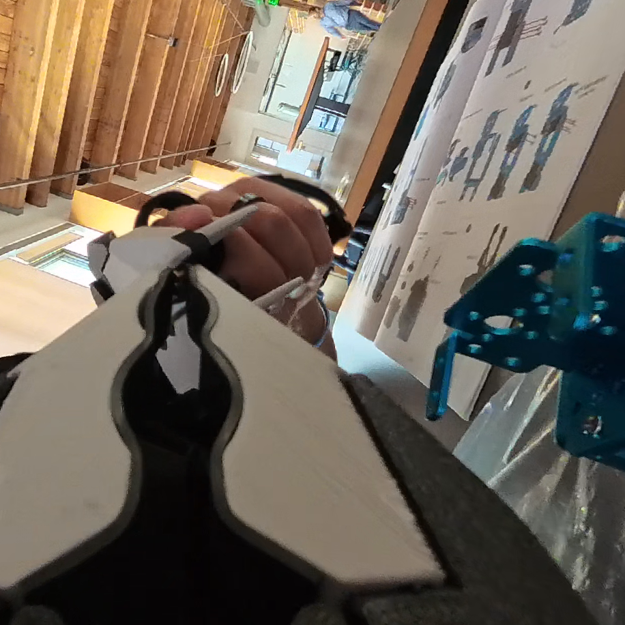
(1) Tell me the distance from the camera to the packet at (297, 298).
Solution: Approximately 8.4 inches
(2) From where the camera is, is point (243, 235) the more distant one compared to the illustrated instruction sheet at (520, 130)? Answer yes or no.
Solution: No
(3) Could you estimate how far point (381, 328) is from the camera?
Solution: Approximately 18.5 inches
